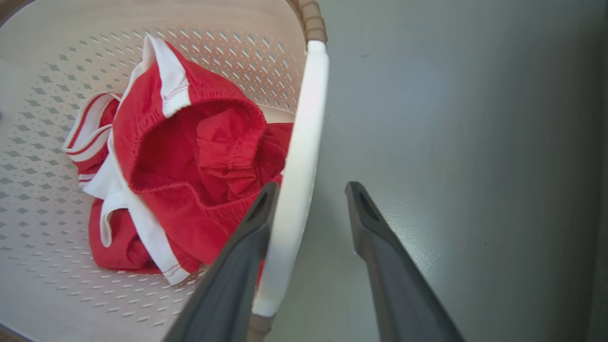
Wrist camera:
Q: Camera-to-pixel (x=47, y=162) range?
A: 0.238m
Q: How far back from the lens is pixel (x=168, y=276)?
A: 0.201m
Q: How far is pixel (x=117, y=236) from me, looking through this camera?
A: 0.214m
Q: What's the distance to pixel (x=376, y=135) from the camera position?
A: 0.268m
